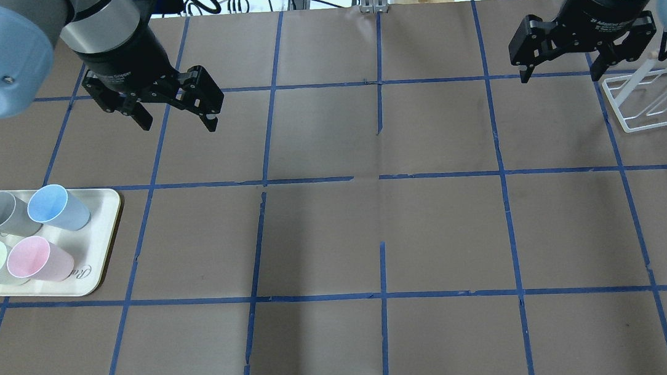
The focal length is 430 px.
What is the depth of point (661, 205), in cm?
82.8
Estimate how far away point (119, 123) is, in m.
0.980
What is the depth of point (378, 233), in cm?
83.4
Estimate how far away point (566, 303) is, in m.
0.763
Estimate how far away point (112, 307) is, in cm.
80.1
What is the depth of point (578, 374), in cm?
71.7
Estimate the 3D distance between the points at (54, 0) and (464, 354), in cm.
71.8
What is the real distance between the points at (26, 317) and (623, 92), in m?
1.243
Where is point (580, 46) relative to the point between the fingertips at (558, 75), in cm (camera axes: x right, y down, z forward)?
-0.7, -1.4, -7.5
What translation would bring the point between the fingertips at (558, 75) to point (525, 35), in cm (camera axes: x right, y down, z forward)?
-7.4, -2.4, -8.5
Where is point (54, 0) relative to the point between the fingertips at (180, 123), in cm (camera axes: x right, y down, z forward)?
2.7, -5.2, -26.8
